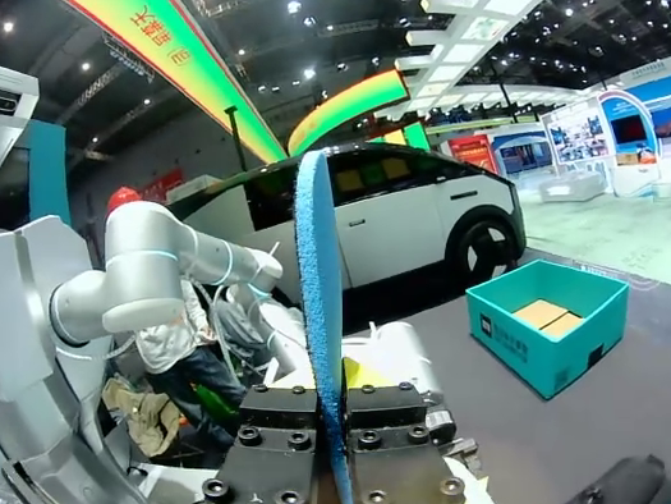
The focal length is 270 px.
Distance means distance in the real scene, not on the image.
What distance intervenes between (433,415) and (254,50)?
659.8 cm

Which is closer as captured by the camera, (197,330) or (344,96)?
(197,330)

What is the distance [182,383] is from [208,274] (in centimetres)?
108.0

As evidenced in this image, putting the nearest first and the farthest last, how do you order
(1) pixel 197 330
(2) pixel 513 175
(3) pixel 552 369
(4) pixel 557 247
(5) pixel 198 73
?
(3) pixel 552 369
(1) pixel 197 330
(4) pixel 557 247
(5) pixel 198 73
(2) pixel 513 175

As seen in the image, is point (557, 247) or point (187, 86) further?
point (187, 86)

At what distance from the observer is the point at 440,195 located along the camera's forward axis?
8.394 feet

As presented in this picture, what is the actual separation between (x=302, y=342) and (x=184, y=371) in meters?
1.049

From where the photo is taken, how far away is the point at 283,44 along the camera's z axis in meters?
4.631

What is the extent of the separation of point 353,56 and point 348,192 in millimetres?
5163

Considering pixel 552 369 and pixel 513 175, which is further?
pixel 513 175

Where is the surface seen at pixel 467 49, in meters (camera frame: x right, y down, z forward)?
(3.485, -5.415, 5.063)

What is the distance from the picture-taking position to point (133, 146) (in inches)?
200.80

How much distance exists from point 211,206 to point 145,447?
2.323m

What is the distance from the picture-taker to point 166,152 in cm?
538.3

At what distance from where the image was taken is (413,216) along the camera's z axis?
8.476 feet

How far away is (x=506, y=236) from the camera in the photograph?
8.699ft

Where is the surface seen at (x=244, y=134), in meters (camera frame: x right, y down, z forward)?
(-2.256, -2.944, 6.088)

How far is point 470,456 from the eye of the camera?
29.2cm

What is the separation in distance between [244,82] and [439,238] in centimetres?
589.9

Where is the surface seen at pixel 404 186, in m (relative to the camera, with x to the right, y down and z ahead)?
(0.697, -0.670, 2.636)

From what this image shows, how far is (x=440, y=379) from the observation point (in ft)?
1.836

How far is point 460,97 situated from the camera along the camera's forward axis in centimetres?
611.7

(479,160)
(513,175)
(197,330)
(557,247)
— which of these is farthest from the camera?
(479,160)
